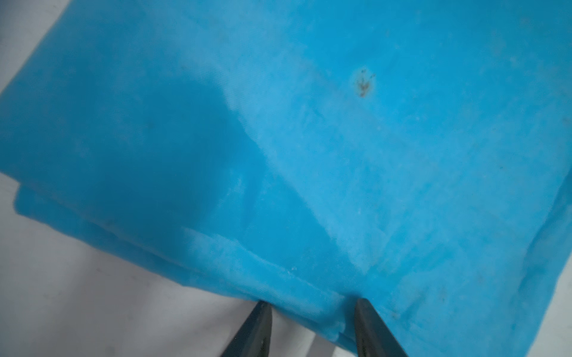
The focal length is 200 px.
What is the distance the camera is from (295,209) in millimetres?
89

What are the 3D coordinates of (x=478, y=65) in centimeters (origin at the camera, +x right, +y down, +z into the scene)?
(8.8, -5.2, 9.5)

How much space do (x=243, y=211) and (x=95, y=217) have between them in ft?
0.210

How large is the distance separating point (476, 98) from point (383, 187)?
6.1 centimetres

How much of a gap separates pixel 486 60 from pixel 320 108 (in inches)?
3.32

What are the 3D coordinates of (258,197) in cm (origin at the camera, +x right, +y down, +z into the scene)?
(-1.5, 0.6, 8.7)

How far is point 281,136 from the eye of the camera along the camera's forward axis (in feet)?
0.284

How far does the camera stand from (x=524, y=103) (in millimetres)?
98

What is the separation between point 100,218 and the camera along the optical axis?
8.6 cm

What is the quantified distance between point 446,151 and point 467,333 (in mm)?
88

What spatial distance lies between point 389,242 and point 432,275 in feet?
0.095

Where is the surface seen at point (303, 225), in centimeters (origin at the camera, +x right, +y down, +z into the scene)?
(0.5, 1.8, 9.0)

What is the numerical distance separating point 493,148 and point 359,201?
0.072 meters

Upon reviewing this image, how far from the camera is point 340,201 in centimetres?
9.2

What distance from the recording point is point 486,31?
0.095 metres

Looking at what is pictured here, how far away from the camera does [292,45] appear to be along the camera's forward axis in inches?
3.41

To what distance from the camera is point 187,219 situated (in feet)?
0.291

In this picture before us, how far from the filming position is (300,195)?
0.293ft
